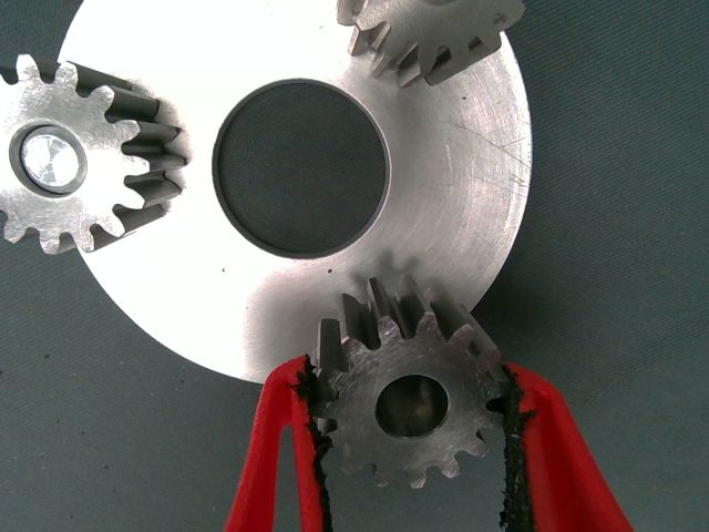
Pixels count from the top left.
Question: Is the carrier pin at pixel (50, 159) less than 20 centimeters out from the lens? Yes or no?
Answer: Yes

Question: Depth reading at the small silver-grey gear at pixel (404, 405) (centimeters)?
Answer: About 9.3 centimeters

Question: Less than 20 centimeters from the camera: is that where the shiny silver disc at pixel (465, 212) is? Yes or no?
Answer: Yes

